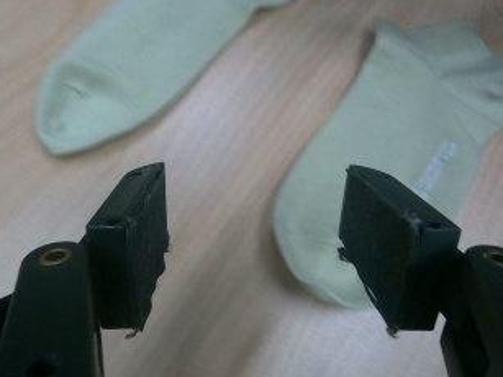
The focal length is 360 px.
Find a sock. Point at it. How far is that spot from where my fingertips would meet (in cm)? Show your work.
Where the fingertips would meet: pixel (255, 200), depth ≈ 11.2 cm
Sock: pixel (436, 94), depth ≈ 20.2 cm
Forward = object depth - fingertip depth = 20.2 - 11.2 = 9.0 cm
Right of the fingertips ≈ 11.3 cm
Down from the fingertips ≈ -5.6 cm
Distance = √(forward² + right² + down²) = √(9.0² + 11.3² + (-5.6)²) = 15.5 cm
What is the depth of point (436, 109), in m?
0.198
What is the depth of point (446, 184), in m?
0.181
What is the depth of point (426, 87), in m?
0.203
